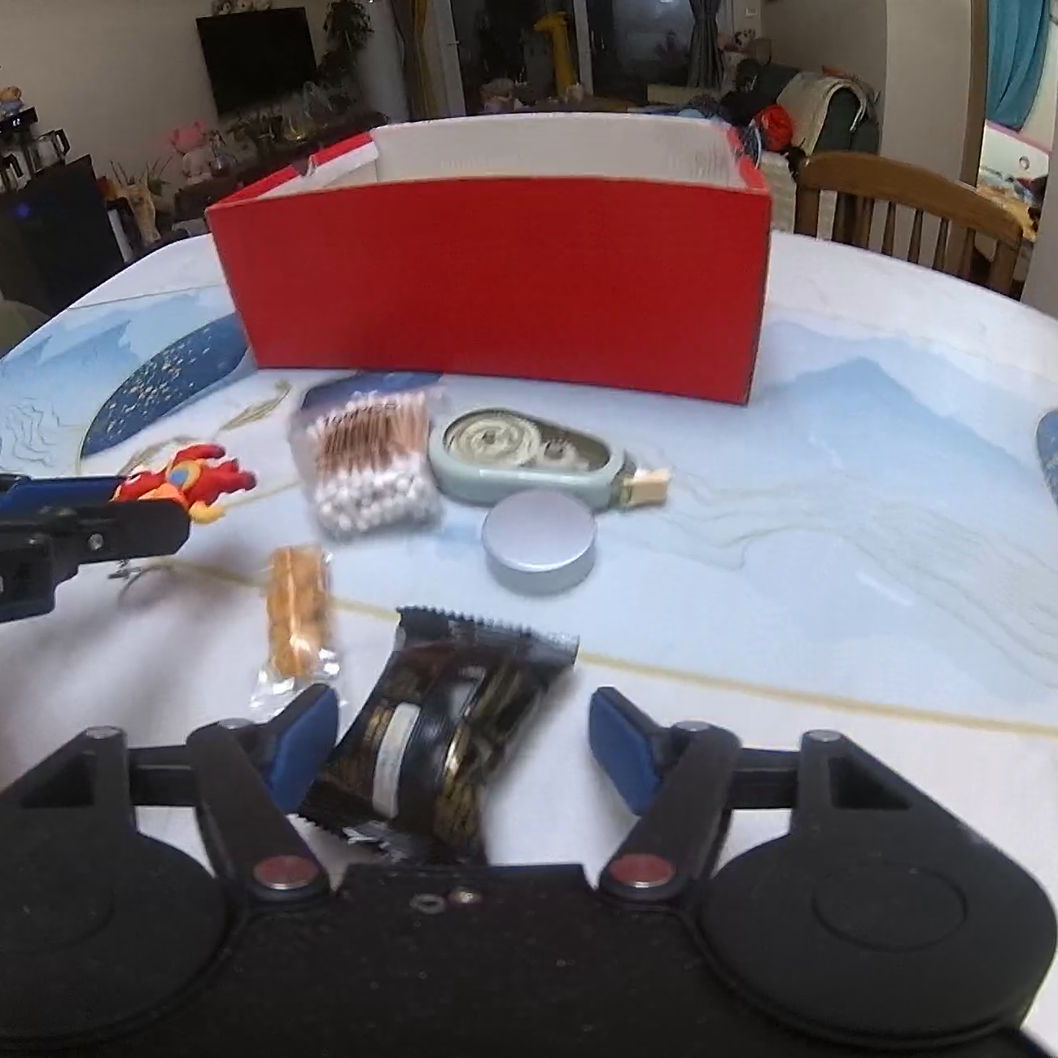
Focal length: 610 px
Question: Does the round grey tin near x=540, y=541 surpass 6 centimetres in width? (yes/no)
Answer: no

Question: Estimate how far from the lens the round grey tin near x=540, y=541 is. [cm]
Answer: 20.3

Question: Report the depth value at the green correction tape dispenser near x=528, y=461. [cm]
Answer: 23.4

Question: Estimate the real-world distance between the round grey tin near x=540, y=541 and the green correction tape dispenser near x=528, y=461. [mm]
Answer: 44

